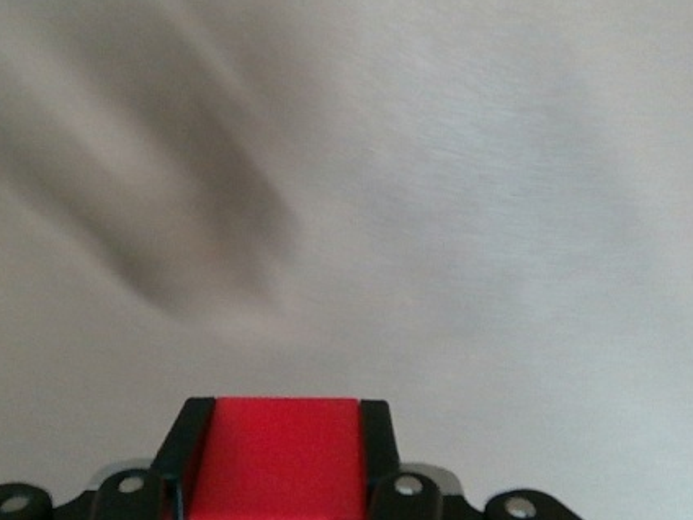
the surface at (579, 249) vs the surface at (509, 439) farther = The surface at (509, 439)
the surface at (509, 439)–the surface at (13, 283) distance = 0.187 m
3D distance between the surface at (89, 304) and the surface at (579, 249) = 0.156 m
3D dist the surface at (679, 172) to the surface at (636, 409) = 0.104 m
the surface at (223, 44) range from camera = 0.156 m
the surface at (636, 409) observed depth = 0.251 m
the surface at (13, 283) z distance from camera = 0.190 m
